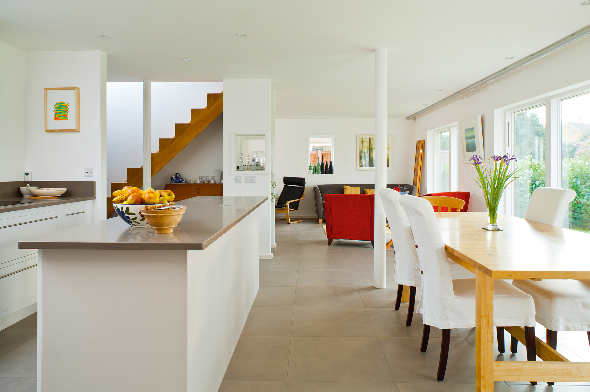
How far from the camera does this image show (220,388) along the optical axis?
6.19 feet

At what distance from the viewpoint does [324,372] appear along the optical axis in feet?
6.75

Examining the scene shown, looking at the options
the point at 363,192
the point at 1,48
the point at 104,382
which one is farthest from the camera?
the point at 363,192

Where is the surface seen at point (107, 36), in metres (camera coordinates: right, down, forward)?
(-1.74, -1.48, 3.29)

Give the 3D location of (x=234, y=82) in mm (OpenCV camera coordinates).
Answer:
(-822, -1535, 4789)

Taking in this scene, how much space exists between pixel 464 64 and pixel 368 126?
4730 mm

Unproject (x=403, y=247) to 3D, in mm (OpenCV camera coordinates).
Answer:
(790, 375, 2584)

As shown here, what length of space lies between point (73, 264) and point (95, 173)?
2.69 metres

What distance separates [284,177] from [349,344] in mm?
6262

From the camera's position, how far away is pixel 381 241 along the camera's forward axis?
3.62 m

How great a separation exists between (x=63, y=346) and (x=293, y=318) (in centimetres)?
174

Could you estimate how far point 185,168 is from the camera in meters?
7.41

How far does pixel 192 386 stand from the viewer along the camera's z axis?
4.59 feet

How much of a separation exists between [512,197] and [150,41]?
192 inches

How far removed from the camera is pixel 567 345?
2.31 m

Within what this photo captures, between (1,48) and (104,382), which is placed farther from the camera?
(1,48)

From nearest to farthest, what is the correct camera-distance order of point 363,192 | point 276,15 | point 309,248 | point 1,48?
point 276,15, point 1,48, point 309,248, point 363,192

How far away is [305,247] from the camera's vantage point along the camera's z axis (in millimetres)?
5547

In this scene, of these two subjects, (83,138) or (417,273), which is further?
(83,138)

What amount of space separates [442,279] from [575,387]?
0.92 m

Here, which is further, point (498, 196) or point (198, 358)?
point (498, 196)

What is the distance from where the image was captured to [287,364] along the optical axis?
7.00 ft

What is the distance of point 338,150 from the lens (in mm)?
8953
